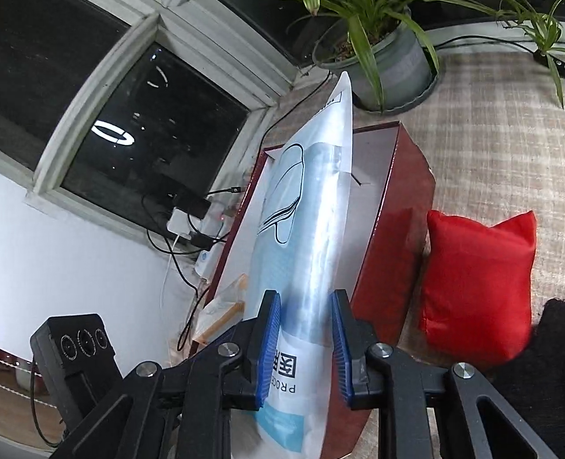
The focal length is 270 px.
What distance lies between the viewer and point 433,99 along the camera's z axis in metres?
0.296

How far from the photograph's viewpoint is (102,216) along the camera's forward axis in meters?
0.414

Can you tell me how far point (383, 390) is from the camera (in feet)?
0.206

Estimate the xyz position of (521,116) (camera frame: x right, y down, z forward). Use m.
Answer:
(0.266, -0.130, 0.196)

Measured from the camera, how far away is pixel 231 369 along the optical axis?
74 mm

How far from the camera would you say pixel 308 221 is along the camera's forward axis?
0.410 feet

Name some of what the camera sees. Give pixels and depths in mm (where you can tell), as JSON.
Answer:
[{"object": "face-mask pack", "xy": [303, 239], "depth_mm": 123}, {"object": "open red box", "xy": [395, 226], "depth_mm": 197}, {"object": "red pouch", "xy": [479, 283], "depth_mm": 158}, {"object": "black cloth", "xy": [563, 367]}]

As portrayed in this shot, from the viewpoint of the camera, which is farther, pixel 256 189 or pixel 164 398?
pixel 256 189

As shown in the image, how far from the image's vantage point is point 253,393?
6.6cm

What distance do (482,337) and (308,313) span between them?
14.3cm

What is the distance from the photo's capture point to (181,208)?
0.466 metres

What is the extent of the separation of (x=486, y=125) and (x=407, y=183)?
0.154 m

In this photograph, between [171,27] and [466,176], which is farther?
[171,27]

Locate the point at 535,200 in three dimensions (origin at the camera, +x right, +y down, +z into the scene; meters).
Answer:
(0.235, -0.028, 0.170)

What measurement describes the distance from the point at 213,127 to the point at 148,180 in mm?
190

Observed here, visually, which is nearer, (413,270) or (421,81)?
(413,270)

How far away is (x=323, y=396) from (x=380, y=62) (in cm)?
32.8

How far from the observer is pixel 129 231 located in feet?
1.463
